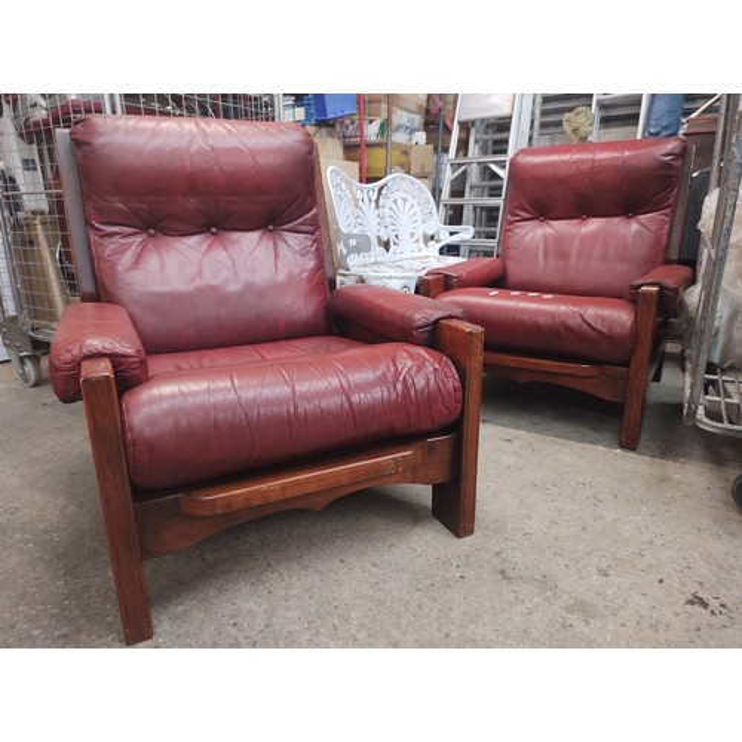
Depth reading at the armchair backrest cushion located at <204, 229>?
[1] 1.64 metres [2] 0.77 metres
Answer:
1
Looking from the camera, how much further away is the spot at pixel <107, 264> than the spot at pixel <370, 450>?
[1] 0.14 metres [2] 0.10 metres [3] 0.21 metres
Answer:
3
Give me the direct distance from the leather seat cushion located at <282, 411> to the wooden chair leg located at <115, 496>.
[1] 0.31 metres [2] 1.08 metres [3] 0.58 metres
Answer:
1
